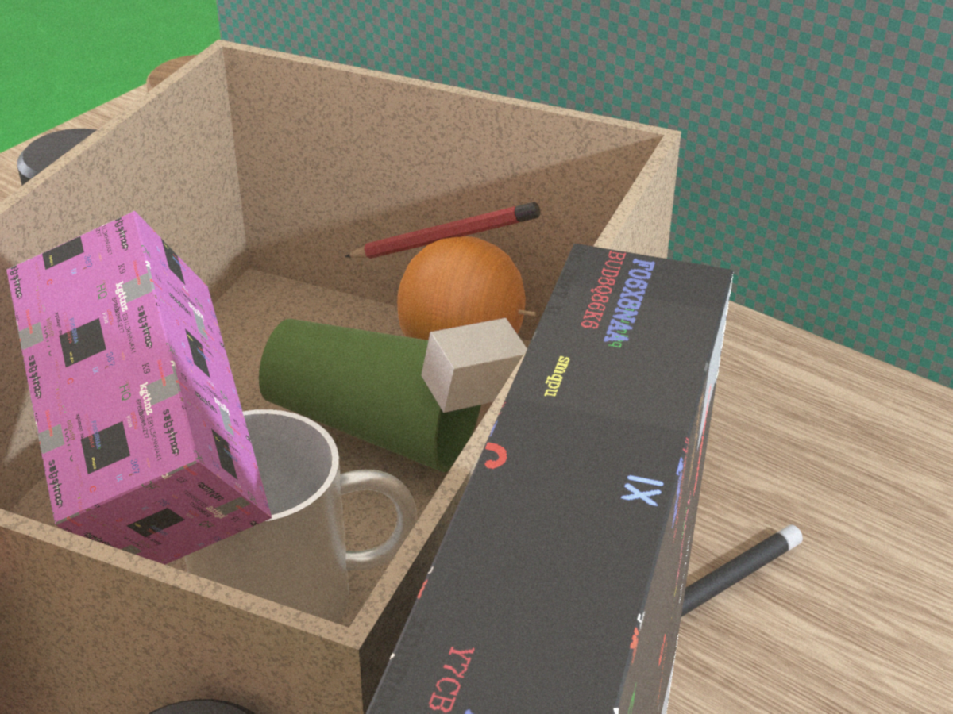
Along the camera's viewing axis, the point at (705, 531) is 73.9 cm out.
Along the camera's viewing axis, the marker @ (740, 567) is 70.4 cm out.
Along the camera's viewing axis, the pencil @ (449, 231) is 78.4 cm out.
